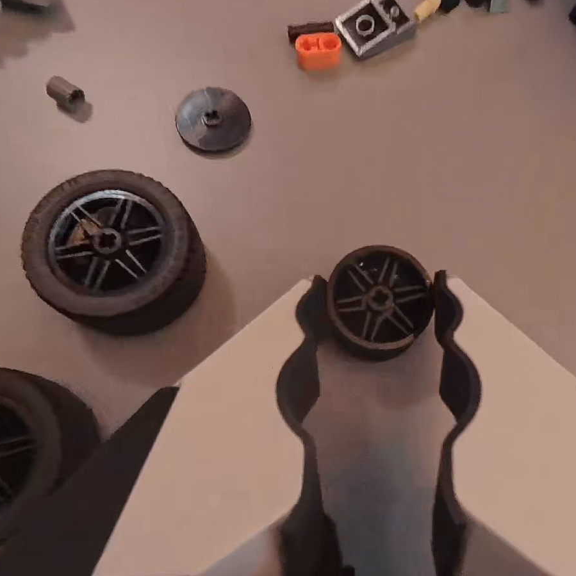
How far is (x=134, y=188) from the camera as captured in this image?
154mm

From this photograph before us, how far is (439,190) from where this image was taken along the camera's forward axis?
6.79 inches

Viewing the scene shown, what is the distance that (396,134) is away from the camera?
0.180 metres

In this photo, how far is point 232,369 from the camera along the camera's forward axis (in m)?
0.099

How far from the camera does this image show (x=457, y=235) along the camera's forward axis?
6.58 inches

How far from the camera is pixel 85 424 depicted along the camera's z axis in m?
0.148

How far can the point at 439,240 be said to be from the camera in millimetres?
167

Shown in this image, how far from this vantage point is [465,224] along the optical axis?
0.168 m

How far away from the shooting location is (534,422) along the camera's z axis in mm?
78
